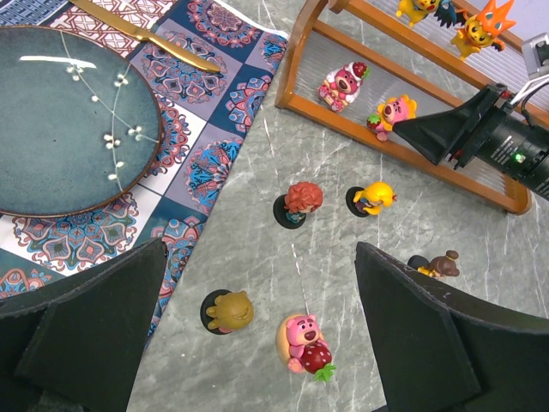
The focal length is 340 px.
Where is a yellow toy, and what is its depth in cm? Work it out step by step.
Location: (364, 202)
Opposite edges: (347, 204), (394, 194)
Apparent size = √((394 − 347)² + (204 − 194)²) = 48 px
Physical size ≈ 6.9 cm
Depth = focal length × physical size / apparent size = 340 × 6.9 / 48 = 48.9 cm
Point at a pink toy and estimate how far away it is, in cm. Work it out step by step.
Location: (340, 87)
Opposite edges: (325, 101), (366, 65)
Apparent size = √((366 − 325)² + (101 − 65)²) = 55 px
Physical size ≈ 7.3 cm
Depth = focal length × physical size / apparent size = 340 × 7.3 / 55 = 45.1 cm
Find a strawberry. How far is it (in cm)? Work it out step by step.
Location: (315, 360)
Opposite edges: (305, 346), (330, 375)
Apparent size = √((330 − 305)² + (375 − 346)²) = 38 px
Physical size ≈ 3.7 cm
Depth = focal length × physical size / apparent size = 340 × 3.7 / 38 = 33.1 cm
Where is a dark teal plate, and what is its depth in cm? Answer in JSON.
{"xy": [62, 89], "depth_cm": 35.8}
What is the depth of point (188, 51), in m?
0.45
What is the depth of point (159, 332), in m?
0.33
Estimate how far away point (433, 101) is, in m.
0.63
